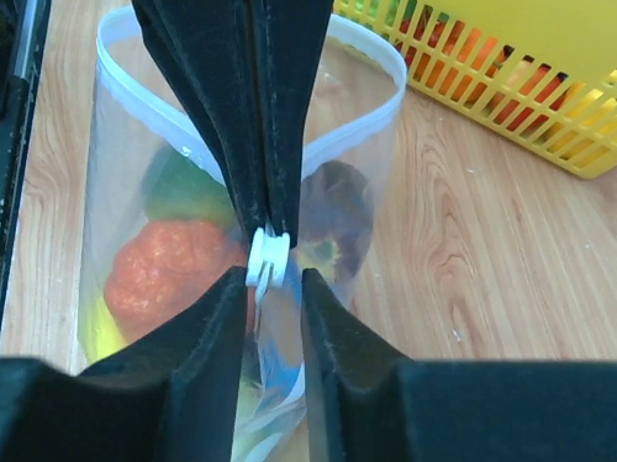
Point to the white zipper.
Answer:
(137, 100)

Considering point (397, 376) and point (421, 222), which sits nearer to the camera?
point (397, 376)

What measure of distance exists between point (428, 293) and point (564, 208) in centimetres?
17.2

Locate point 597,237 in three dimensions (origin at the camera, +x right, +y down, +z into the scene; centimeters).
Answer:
(27.1, 0.6, 45.5)

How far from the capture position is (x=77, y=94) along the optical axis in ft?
1.469

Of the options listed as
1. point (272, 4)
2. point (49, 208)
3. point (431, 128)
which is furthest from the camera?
point (431, 128)

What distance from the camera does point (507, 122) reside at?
0.461 m

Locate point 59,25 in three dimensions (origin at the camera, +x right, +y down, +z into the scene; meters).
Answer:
(-0.258, -0.214, 0.481)

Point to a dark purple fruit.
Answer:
(335,203)

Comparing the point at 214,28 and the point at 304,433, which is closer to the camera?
the point at 214,28

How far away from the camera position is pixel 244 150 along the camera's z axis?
4.60 inches

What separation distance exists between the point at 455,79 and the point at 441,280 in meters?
0.189

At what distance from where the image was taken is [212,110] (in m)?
0.108

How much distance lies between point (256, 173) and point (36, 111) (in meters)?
0.405

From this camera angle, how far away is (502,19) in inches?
14.71

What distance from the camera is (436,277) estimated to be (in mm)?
416

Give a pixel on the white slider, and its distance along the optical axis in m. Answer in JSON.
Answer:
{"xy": [269, 258], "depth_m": 0.128}

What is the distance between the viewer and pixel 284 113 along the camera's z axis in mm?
113

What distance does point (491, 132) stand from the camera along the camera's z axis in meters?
0.493

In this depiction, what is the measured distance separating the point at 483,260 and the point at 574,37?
19.0 cm
